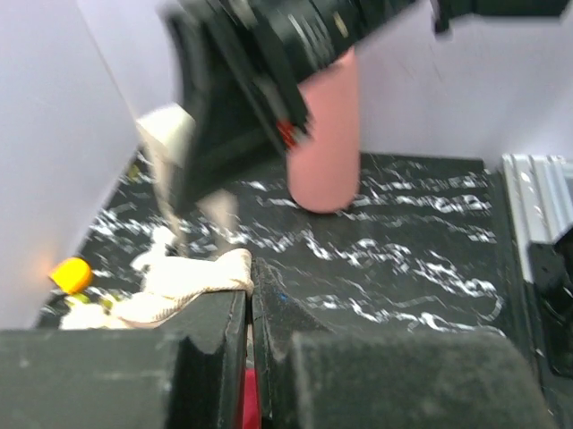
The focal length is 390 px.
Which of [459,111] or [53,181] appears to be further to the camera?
[459,111]

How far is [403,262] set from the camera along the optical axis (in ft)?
2.039

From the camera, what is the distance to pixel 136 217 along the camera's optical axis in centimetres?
71.9

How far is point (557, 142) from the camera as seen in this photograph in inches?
27.63

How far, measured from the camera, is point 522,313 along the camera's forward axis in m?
0.560

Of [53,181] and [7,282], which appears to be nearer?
[7,282]

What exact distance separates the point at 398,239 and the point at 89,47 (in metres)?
0.642

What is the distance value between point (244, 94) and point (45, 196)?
21.65 inches

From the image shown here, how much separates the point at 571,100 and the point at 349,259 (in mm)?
423

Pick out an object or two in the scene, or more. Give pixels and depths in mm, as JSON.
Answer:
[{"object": "vase", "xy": [324, 152], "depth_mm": 587}]

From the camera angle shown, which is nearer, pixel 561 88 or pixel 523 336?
pixel 523 336

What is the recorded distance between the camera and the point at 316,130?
0.559 m

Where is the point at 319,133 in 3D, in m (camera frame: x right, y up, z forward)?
(0.046, 0.116, 0.562)

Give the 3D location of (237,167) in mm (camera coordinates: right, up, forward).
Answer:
(-30, 29, 237)

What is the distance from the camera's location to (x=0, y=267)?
53.4 cm

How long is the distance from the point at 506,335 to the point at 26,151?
0.745 metres

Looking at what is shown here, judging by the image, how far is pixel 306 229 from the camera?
26.56 inches

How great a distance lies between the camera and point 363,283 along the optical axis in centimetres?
60.1
